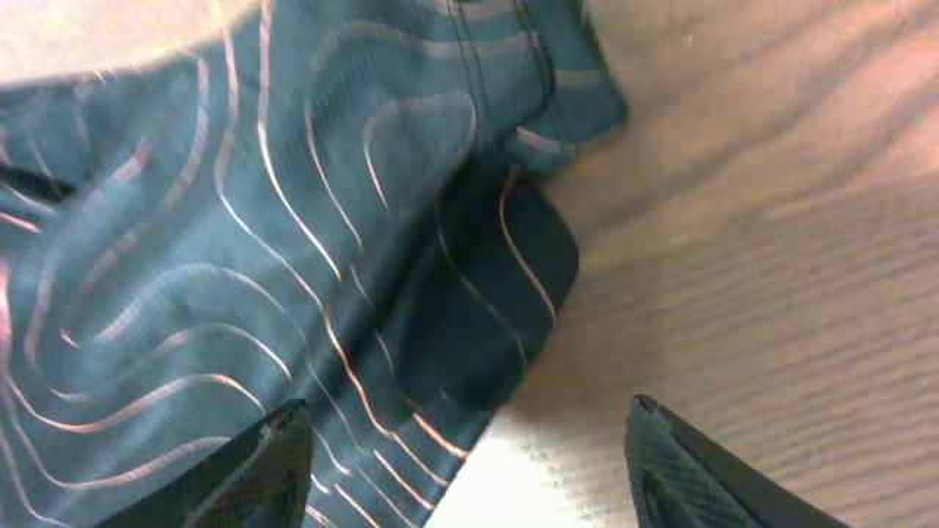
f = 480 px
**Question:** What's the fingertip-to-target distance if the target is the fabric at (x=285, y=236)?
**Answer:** about 93 mm

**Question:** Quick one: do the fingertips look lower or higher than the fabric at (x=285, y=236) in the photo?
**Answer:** lower

